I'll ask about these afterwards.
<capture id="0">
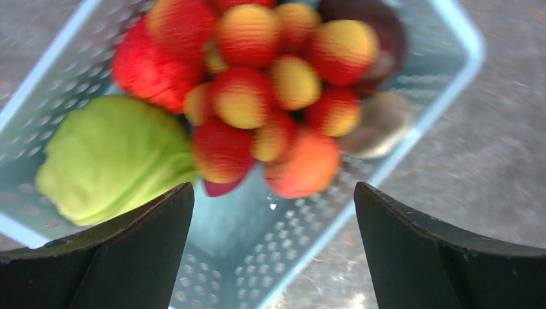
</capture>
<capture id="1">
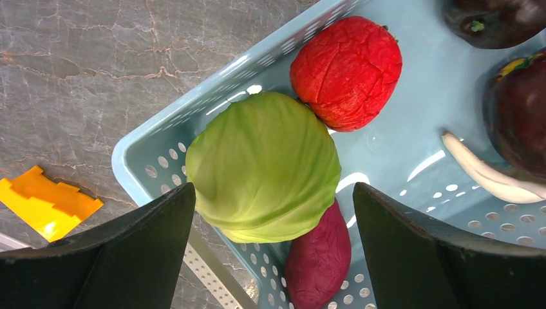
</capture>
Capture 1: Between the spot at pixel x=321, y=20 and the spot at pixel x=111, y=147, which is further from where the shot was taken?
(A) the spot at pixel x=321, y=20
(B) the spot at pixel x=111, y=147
B

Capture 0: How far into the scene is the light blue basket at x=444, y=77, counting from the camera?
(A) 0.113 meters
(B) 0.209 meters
B

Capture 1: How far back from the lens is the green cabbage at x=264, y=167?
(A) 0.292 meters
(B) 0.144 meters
B

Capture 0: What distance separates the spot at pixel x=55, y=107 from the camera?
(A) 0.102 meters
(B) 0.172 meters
B

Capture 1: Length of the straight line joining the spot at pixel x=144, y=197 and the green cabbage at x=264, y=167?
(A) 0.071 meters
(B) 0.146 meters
A

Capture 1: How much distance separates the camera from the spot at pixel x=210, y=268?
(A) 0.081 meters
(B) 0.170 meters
B

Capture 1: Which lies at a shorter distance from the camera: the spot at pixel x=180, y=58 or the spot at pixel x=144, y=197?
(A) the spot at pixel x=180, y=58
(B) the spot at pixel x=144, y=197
B

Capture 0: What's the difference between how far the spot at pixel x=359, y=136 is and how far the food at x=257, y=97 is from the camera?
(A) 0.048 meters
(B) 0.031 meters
A

